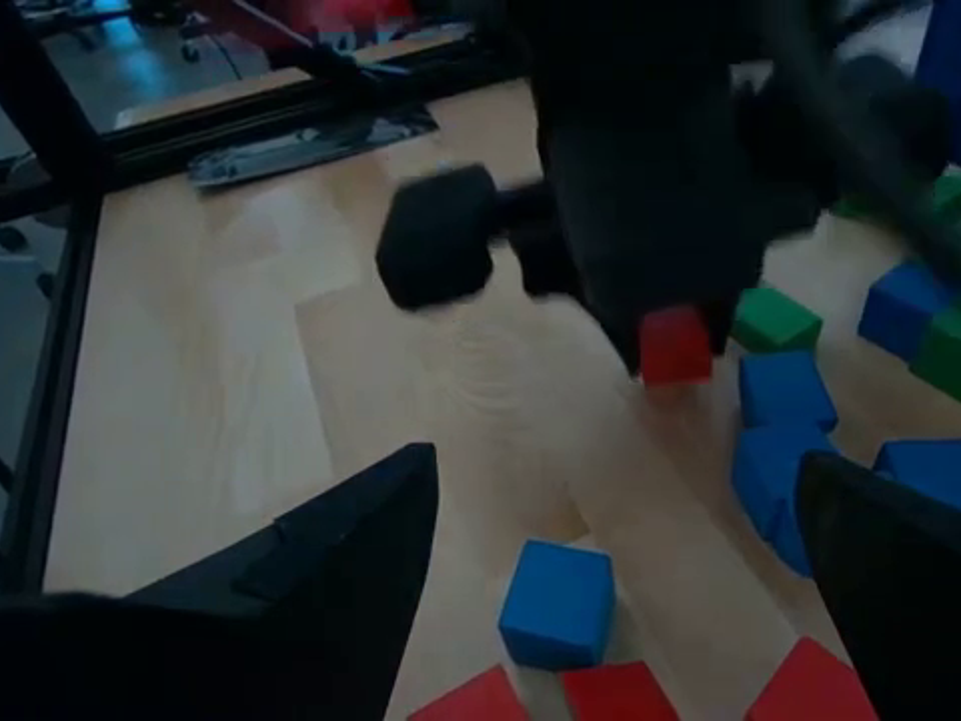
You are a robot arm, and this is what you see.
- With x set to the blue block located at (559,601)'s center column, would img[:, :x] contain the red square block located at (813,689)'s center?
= no
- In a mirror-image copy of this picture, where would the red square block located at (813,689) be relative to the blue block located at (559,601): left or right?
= left
